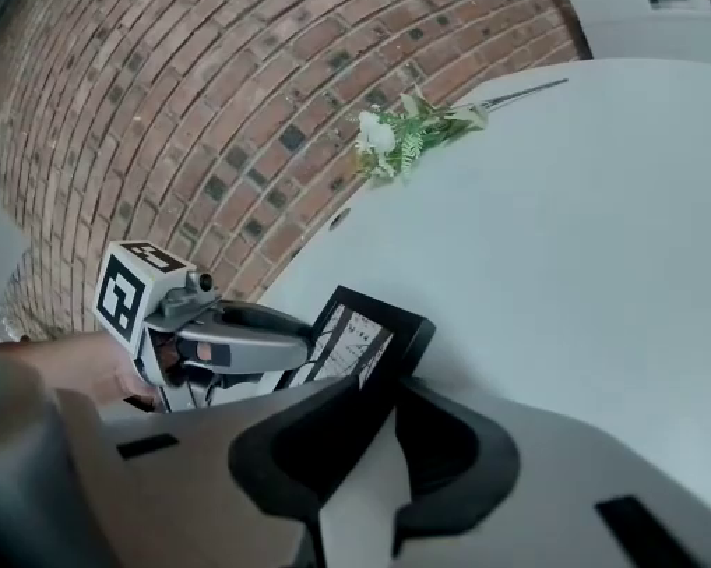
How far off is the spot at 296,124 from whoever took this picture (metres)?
Roughly 0.349 metres from the viewpoint.

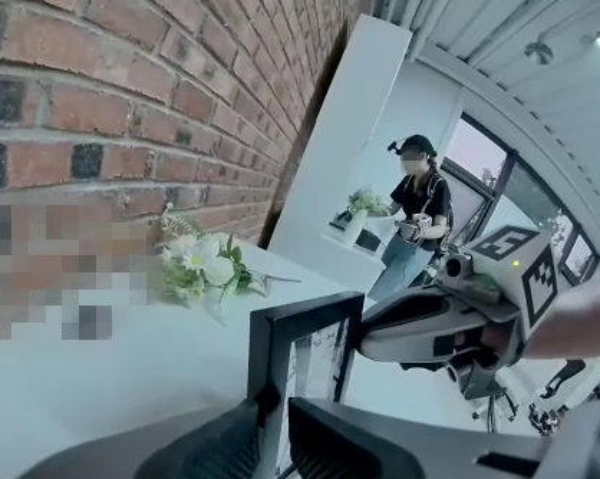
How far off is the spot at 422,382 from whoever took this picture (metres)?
Roughly 0.329 metres from the viewpoint.

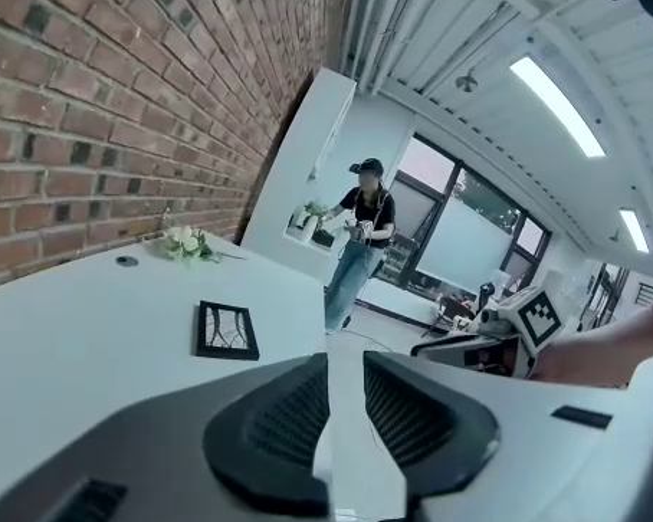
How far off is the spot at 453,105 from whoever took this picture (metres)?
Roughly 2.101 metres from the viewpoint.

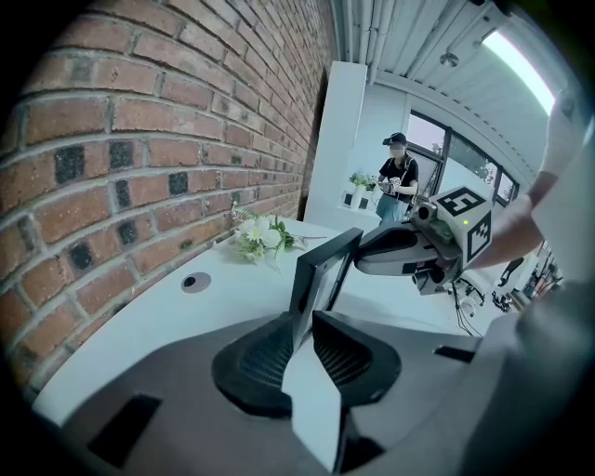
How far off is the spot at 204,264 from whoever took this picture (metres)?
Roughly 0.274 metres from the viewpoint.

